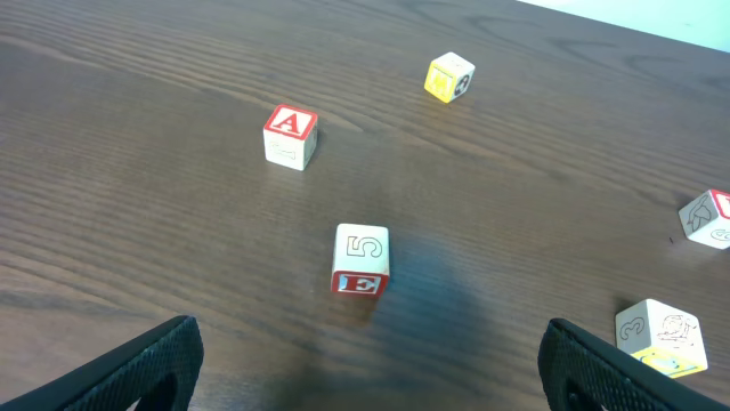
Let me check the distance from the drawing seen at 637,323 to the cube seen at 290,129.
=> 246mm
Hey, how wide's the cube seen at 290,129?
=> 36mm
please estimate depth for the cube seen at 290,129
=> 251mm
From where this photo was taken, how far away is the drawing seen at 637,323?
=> 216mm
